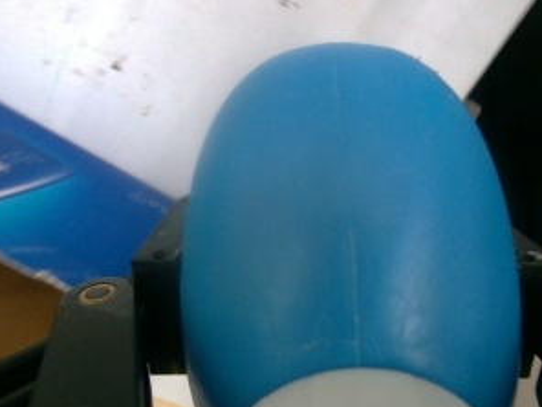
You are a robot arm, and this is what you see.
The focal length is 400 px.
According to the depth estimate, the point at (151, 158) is 35 centimeters from the camera.
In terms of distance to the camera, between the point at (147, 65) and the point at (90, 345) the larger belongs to the point at (147, 65).
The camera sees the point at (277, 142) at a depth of 7 centimeters.
